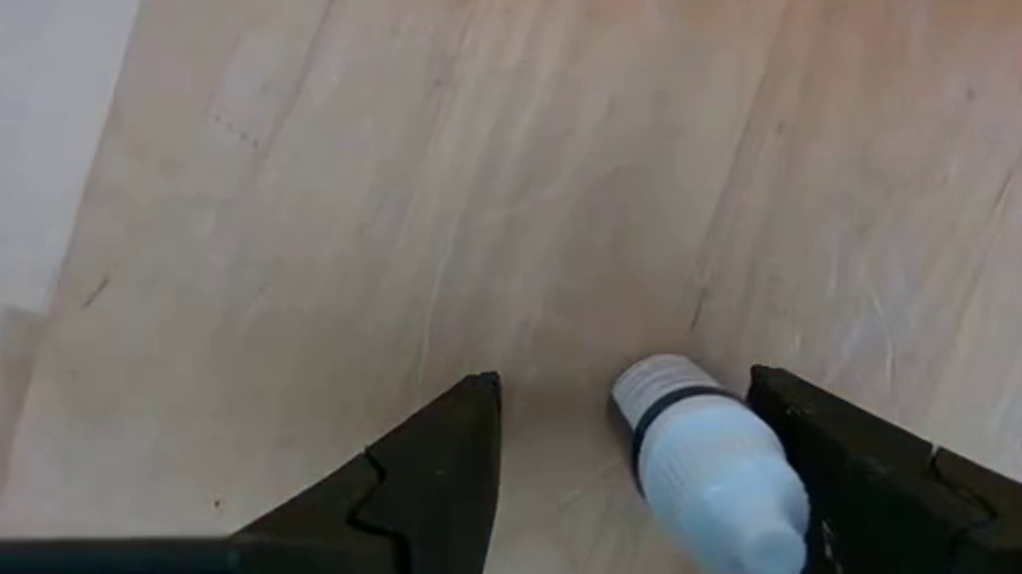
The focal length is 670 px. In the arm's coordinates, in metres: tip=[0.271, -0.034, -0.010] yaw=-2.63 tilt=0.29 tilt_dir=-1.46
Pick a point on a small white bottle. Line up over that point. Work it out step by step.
Small white bottle: at (706, 470)
Going straight down, the gripper lands at: (618, 386)
Offset right in the picture ~ 0.003 m
Offset up in the picture ~ -0.002 m
Picture right, in the arm's axes = (cos(yaw), sin(yaw)) = (cos(-2.63), sin(-2.63)) = (-0.872, -0.490)
Picture up, in the arm's axes = (-sin(yaw), cos(yaw)) = (0.490, -0.872)
Move = offset right * picture right + offset up * picture up = 0.003 * (-0.872, -0.490) + (-0.002) * (0.490, -0.872) = (-0.004, 0.000) m
New position = tip + move = (0.271, -0.034) + (-0.004, 0.000) = (0.267, -0.034) m
Distance to move = sqrt((-0.004)**2 + 0.000**2) = 0.004 m
Lined up before moving (within 0.02 m)? 0.004 < 0.02, so yes
